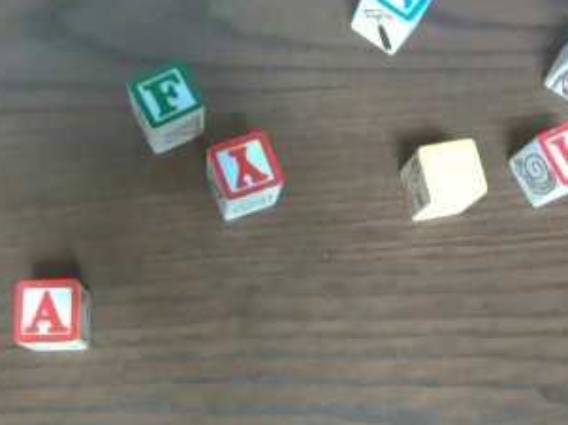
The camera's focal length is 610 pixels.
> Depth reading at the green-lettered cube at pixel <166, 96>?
Roughly 31 centimetres from the viewpoint.
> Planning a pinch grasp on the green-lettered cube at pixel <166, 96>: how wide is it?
Somewhere near 3 centimetres.
